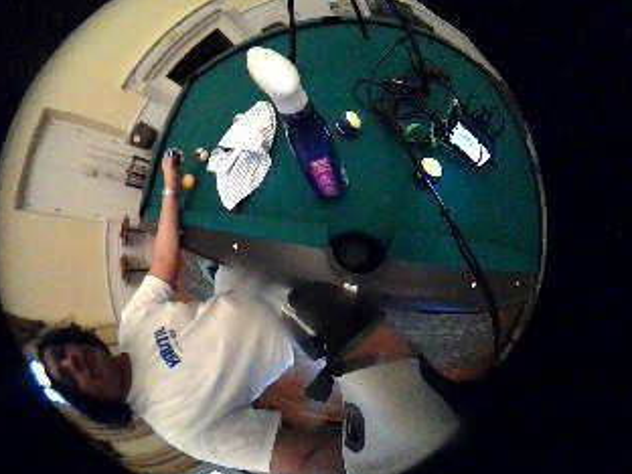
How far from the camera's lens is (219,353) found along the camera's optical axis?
28.1cm

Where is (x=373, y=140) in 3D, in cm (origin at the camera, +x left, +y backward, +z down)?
(-14.7, -33.3, -22.2)

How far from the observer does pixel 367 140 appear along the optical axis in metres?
0.34

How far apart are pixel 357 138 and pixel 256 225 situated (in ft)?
1.07

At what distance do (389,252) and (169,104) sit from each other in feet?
12.14

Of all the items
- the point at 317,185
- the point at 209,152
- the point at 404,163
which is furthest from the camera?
the point at 209,152

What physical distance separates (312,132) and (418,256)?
27.8cm

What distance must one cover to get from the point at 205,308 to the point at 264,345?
21.9cm

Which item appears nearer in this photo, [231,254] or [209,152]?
[231,254]

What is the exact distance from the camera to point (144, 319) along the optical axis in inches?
9.25

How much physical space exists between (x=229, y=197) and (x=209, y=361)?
1.445ft

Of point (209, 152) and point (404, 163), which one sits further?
point (209, 152)

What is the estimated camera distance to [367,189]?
339 mm

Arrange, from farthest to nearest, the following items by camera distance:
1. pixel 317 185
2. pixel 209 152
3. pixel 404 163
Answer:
1. pixel 209 152
2. pixel 404 163
3. pixel 317 185

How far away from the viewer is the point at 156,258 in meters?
0.36

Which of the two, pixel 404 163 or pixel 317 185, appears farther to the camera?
pixel 404 163

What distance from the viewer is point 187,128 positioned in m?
0.55

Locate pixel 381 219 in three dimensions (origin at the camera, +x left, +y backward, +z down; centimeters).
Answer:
(-14.1, -33.0, -3.5)

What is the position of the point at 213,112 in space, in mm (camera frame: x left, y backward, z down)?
(444, -493, -595)

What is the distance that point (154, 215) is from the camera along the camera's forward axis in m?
0.51

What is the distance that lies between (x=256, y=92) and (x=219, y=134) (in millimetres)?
232

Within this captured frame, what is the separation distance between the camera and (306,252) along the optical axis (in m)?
0.33

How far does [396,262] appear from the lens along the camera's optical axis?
298 mm
